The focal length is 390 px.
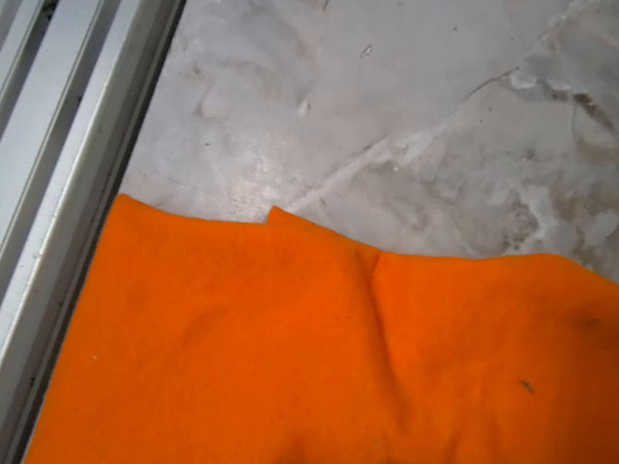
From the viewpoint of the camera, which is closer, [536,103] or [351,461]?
[351,461]

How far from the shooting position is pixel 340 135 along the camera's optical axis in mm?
146

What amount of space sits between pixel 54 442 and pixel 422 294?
11.9cm

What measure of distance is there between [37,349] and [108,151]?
0.078m

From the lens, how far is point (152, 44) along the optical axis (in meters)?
0.175

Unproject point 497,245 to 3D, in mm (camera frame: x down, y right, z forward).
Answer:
(5, 61, 127)

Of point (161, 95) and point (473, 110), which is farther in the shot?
point (161, 95)

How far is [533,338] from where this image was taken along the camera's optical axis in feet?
0.335

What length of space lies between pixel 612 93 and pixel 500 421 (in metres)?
0.111

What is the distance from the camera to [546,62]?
0.142 m

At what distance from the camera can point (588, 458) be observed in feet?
0.303

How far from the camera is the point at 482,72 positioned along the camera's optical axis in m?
0.145

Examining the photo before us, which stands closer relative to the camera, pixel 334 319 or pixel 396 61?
pixel 334 319

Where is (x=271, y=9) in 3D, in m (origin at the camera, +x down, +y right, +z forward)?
(-0.083, -0.015, 0.167)

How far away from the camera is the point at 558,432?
0.095 metres

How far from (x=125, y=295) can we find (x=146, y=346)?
1.8 cm

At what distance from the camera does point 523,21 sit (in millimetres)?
148
